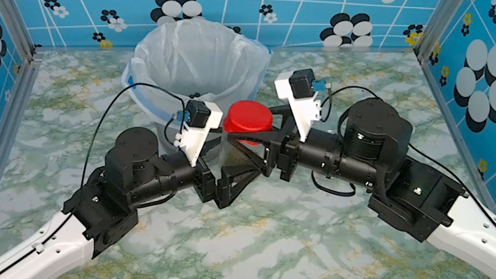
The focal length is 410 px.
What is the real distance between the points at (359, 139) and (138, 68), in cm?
48.0
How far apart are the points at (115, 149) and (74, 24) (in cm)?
75.4
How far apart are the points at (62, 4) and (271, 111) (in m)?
0.776
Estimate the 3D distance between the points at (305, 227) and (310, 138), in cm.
41.0
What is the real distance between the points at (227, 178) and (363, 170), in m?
0.179
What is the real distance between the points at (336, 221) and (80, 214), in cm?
59.5
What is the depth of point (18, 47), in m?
1.227
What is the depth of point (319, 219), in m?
0.906
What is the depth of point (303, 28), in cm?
122.3
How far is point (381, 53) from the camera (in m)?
1.240
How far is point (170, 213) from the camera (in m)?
0.920
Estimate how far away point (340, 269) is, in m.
0.841
